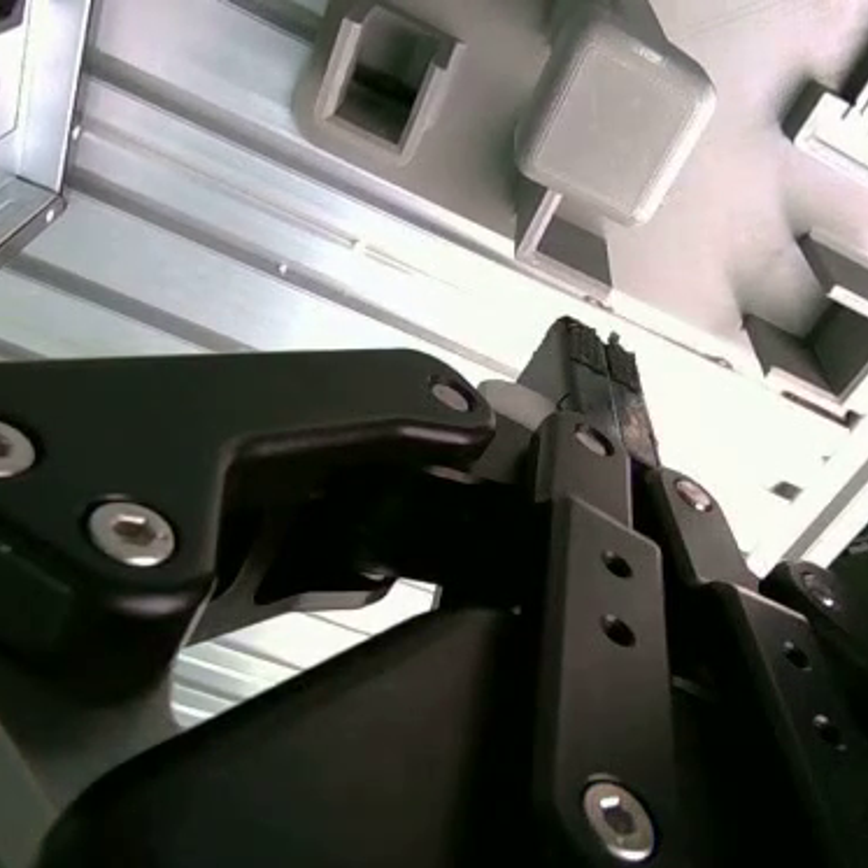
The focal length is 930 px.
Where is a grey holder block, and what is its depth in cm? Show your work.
Position in the image: (387, 75)
Endpoints: (327, 61), (443, 103)
Apparent size = √((443 - 327)² + (103 - 61)²) = 123 px
Actual size ≈ 3.3 cm
Distance from the camera = focal length · actual size / apparent size = 930 · 3.3 / 123 = 25.0 cm
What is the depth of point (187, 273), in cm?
33.4
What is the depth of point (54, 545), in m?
0.070
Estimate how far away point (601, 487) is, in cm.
12.0
